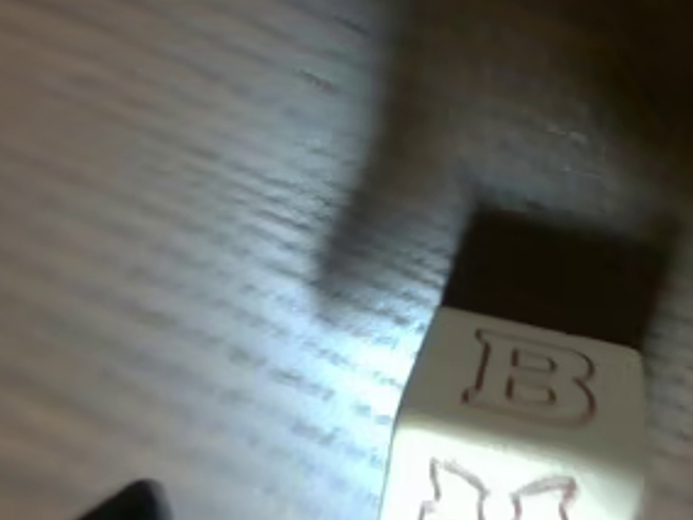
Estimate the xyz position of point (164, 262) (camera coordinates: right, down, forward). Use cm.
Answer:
(-2.8, 0.0, 12.7)

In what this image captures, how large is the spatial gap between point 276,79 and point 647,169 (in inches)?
2.04

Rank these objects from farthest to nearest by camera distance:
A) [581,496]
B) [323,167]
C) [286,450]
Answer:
[286,450] → [323,167] → [581,496]

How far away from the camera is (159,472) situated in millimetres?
144

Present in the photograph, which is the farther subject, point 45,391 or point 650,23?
point 45,391

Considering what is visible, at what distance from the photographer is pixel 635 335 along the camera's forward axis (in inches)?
4.33

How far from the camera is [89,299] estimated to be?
0.134 metres

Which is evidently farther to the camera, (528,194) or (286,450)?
(286,450)

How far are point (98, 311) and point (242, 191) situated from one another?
35 millimetres

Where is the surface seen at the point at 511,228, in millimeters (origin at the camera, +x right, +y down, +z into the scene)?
(23, -4, 109)

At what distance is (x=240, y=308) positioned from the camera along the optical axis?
0.127 m

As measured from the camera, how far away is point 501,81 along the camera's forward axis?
0.102 meters

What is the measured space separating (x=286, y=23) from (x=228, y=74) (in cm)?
1.2

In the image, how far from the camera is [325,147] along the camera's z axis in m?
0.113

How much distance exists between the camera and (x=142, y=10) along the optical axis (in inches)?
4.43

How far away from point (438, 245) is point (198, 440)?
0.186 ft

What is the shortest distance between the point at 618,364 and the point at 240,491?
0.232 ft

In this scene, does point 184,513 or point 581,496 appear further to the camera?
point 184,513

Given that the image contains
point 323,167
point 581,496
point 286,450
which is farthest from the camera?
point 286,450

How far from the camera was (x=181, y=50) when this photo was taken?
0.113 metres

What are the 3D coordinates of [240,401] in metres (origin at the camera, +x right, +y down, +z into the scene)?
(-0.017, 0.023, 0.134)

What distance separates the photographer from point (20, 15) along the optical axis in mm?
118

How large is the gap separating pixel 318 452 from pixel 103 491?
4.4cm
